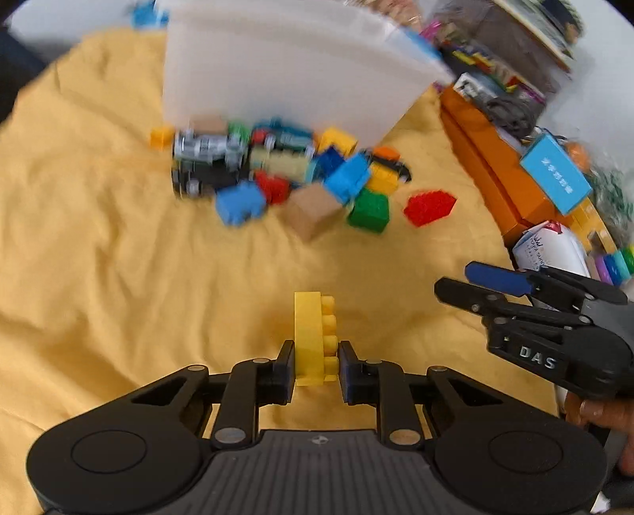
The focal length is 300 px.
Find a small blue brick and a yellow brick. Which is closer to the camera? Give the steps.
Small blue brick: pixel (241, 203), depth ~ 19.6 cm
Yellow brick: pixel (316, 322), depth ~ 14.6 cm
Depths: 14.6 < 19.6
Answer: yellow brick
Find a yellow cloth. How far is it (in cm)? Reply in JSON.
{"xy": [124, 283], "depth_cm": 15.1}
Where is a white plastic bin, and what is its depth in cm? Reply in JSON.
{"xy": [317, 65], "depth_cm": 19.7}
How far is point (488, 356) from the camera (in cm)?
22.7
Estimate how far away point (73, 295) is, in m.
0.132
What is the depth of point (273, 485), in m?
0.046
